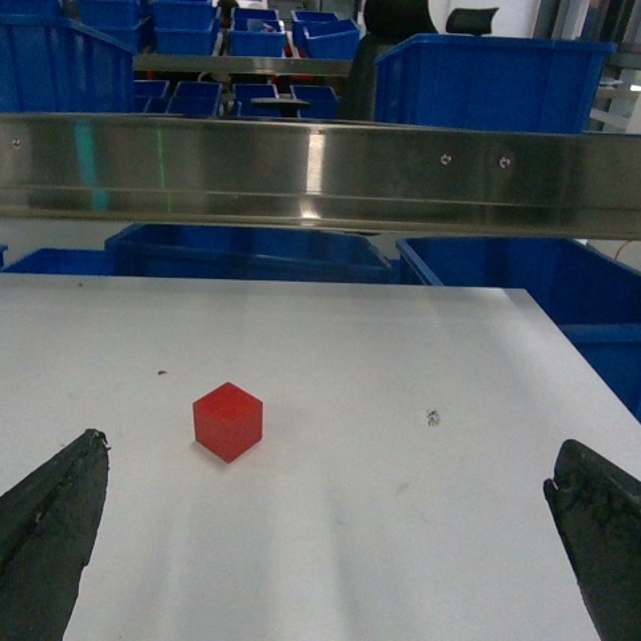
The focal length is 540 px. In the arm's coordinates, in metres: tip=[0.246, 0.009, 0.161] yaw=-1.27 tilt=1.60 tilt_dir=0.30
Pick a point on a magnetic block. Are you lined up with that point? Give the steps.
Magnetic block: at (229, 421)
Where the gripper would land if lowered straight down: below the image
Offset right in the image: about -0.044 m
Offset up in the image: about 0.206 m
Image right, in the arm's axes = (cos(yaw), sin(yaw)) = (cos(-1.27), sin(-1.27)) = (0.296, -0.955)
Image up, in the arm's axes = (-sin(yaw), cos(yaw)) = (0.955, 0.296)
Move = offset right * image right + offset up * image up = -0.044 * (0.296, -0.955) + 0.206 * (0.955, 0.296) = (0.184, 0.103) m
New position = tip + move = (0.246, 0.009) + (0.184, 0.103) = (0.430, 0.112) m
Length of the move = sqrt(0.184^2 + 0.103^2) = 0.211 m
Lined up (within 0.02 m)? 0.211 >= 0.02, so no
